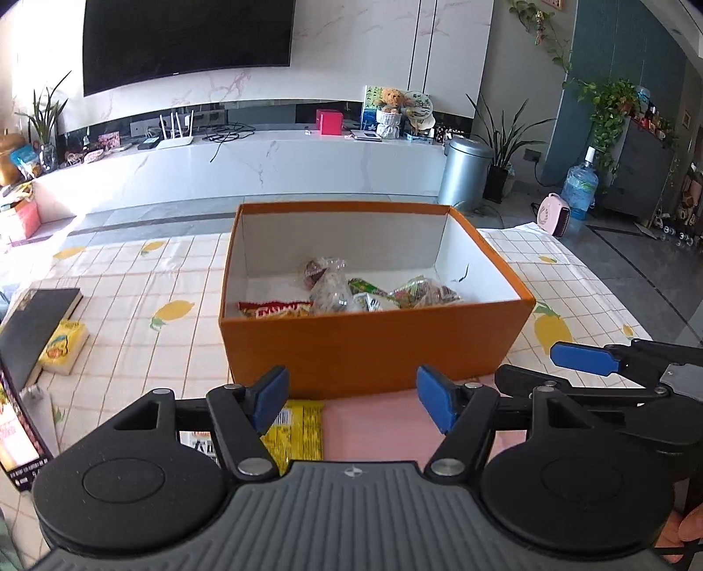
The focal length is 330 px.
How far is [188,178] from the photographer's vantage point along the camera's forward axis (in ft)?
4.758

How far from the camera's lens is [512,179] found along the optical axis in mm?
1929

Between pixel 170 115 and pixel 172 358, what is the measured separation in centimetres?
167.4

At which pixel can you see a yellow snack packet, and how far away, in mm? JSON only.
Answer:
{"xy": [298, 431], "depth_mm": 264}

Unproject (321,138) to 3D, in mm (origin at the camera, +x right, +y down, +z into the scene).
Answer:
(-161, -797, 1547)

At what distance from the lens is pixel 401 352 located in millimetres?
282

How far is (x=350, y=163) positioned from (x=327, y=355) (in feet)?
5.025

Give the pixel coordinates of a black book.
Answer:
[36,325]

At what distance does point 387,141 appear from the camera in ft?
5.268

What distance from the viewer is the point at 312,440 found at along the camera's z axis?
0.261m

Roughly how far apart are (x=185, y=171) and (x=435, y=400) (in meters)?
1.705

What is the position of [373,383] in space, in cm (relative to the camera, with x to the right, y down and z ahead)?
(1.9, 8.5, 30.2)

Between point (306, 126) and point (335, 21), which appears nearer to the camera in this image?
point (335, 21)

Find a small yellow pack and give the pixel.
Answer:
[64, 347]

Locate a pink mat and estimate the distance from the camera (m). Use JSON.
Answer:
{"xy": [374, 422], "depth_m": 0.292}

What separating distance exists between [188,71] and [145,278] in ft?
4.722

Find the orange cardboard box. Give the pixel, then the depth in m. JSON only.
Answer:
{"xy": [374, 347], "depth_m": 0.269}

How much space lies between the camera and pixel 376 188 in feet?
5.678

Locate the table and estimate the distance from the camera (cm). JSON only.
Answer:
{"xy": [146, 280], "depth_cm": 41.3}

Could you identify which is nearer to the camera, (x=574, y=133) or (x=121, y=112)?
(x=121, y=112)

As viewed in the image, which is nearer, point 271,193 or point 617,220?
point 271,193

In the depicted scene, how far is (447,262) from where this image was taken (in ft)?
1.511

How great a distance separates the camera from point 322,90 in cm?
152.7
